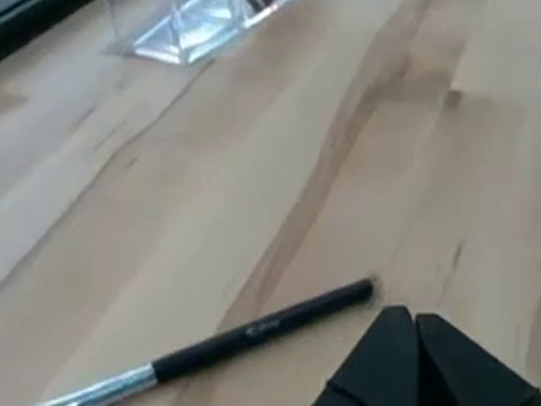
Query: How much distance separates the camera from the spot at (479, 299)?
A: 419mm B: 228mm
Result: B
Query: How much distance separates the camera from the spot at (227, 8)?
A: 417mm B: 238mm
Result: A
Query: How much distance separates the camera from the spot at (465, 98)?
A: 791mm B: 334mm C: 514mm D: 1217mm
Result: B
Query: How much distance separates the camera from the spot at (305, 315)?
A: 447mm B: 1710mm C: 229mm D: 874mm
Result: C
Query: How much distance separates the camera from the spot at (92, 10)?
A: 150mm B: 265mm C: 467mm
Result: C
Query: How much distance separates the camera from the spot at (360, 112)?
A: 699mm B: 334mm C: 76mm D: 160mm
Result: B
